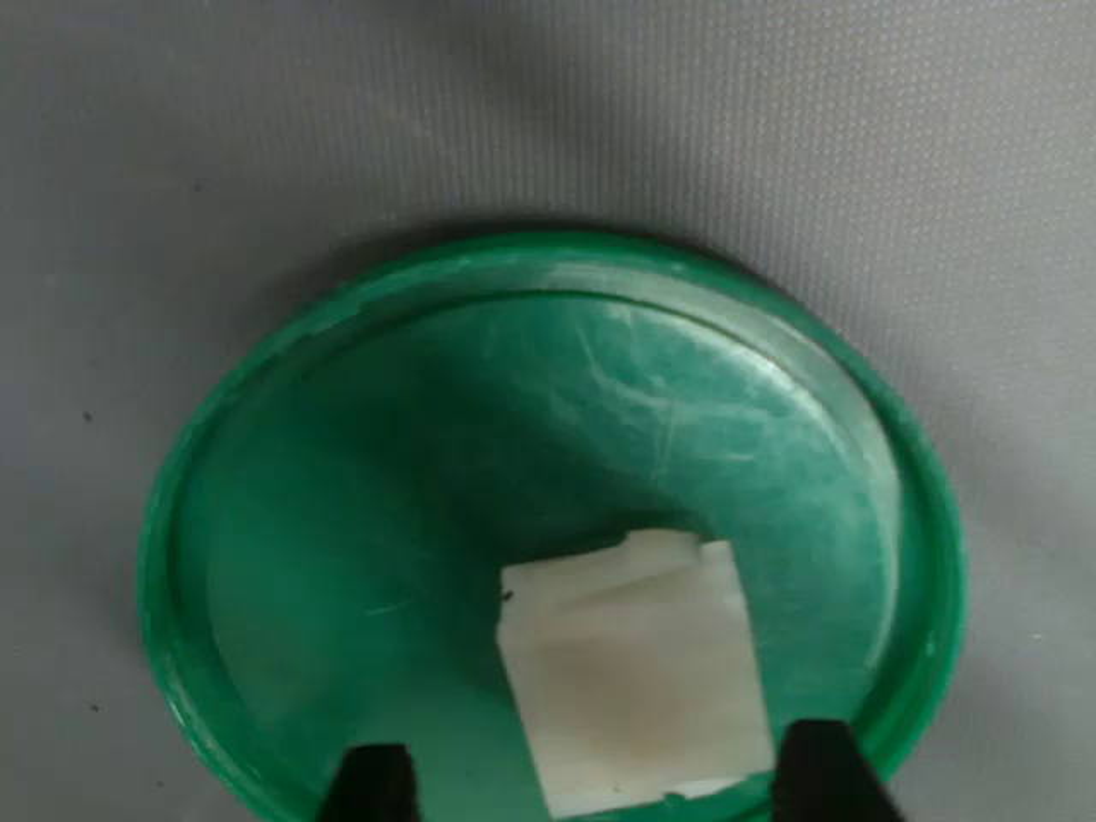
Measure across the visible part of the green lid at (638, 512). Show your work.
True span ≈ 8.8 cm
Edges: (137, 576), (944, 474)
Span in the image = √((944 - 137)² + (576 - 474)²) = 813 px
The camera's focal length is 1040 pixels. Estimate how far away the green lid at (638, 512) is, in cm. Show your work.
Distance from the camera = focal length × true span / span in the image = 1040 × 8.8 / 813 = 11.3 cm
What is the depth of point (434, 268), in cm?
10.1
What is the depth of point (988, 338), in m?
0.109
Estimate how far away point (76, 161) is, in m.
0.102
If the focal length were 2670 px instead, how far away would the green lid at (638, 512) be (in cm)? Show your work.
Distance from the camera = focal length × true span / span in the image = 2670 × 8.8 / 813 = 28.9 cm
